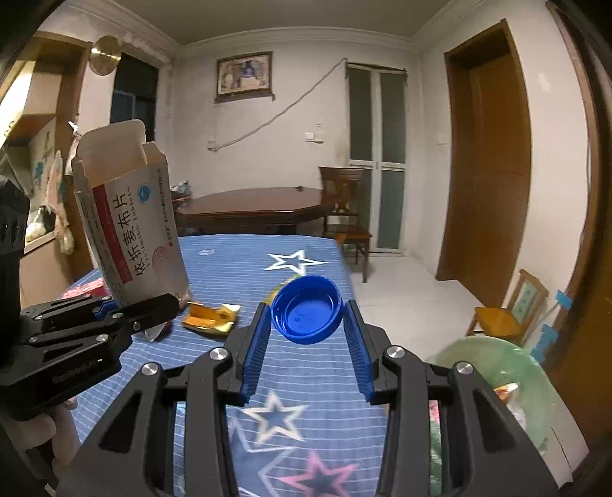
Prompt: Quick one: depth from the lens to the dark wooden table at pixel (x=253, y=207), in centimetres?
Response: Looks like 125.1cm.

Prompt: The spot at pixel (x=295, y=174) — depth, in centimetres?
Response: Approximately 217.7cm.

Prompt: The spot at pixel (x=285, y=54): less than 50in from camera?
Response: No

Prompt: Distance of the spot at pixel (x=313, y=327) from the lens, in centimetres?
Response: About 11.4cm from the camera.

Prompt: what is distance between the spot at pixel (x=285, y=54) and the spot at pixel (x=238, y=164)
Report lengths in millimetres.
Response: About 1272mm.

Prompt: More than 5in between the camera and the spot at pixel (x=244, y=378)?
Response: No

